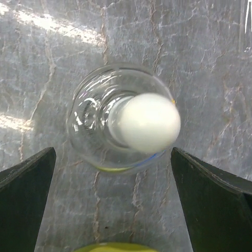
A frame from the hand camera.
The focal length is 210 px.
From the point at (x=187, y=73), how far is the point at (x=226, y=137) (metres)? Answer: Approx. 0.078 metres.
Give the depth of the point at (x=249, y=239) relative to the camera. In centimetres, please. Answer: Approx. 6.9 centimetres.
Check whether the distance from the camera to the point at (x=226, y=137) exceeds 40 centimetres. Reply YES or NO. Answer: NO.
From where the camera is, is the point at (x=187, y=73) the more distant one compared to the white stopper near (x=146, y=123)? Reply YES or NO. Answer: YES.
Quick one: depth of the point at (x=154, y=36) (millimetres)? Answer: Approx. 189 millimetres.
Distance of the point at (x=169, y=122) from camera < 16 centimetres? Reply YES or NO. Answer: YES.
